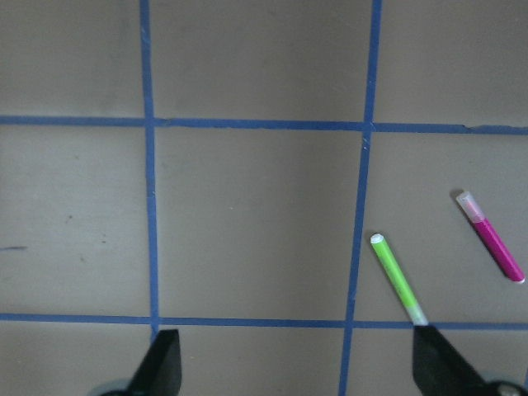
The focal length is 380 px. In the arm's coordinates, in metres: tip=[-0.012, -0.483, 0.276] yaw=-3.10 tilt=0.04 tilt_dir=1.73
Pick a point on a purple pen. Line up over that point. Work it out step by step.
Purple pen: at (483, 226)
Going straight down, the gripper lands at: (275, 210)
Gap right in the image: about 0.235 m
Gap up in the image: about -0.023 m
Image right, in the arm's axes = (cos(yaw), sin(yaw)) = (cos(-3.10), sin(-3.10)) = (-0.999, -0.042)
Image up, in the arm's axes = (-sin(yaw), cos(yaw)) = (0.042, -0.999)
Move = gap right * image right + gap up * image up = 0.235 * (-0.999, -0.042) + (-0.023) * (0.042, -0.999) = (-0.236, 0.013) m
Target = tip + move = (-0.012, -0.483) + (-0.236, 0.013) = (-0.248, -0.470) m
Distance to move = sqrt((-0.236)^2 + 0.013^2) = 0.236 m
Lined up before the move (within 0.02 m)? 0.236 >= 0.02, so no
